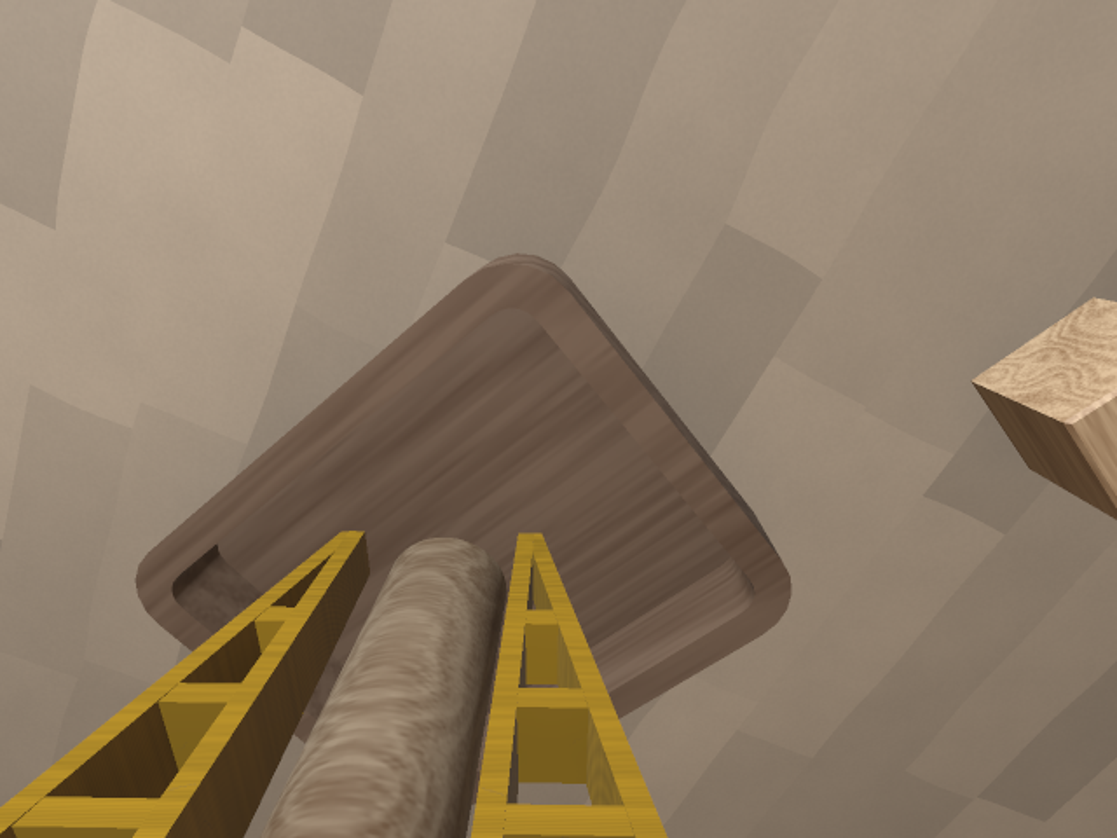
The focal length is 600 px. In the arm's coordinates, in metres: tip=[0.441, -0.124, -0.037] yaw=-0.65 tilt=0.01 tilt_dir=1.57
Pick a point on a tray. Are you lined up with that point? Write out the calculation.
Tray: pixel (491, 482)
Spot straight below the gripper: (452, 529)
Offset right in the image: about 0.009 m
Offset up in the image: about 0.010 m
Image right, in the arm's axes = (cos(yaw), sin(yaw)) = (cos(-0.65), sin(-0.65)) = (0.796, -0.605)
Image up, in the arm's axes = (-sin(yaw), cos(yaw)) = (0.605, 0.796)
Move = offset right * image right + offset up * image up = 0.009 * (0.796, -0.605) + 0.010 * (0.605, 0.796) = (0.013, 0.003) m
Goal = tip + move = (0.441, -0.124) + (0.013, 0.003) = (0.454, -0.121) m
Length of the move = sqrt(0.013^2 + 0.003^2) = 0.013 m
Lined up (within 0.02 m)? 0.013 < 0.02, so yes
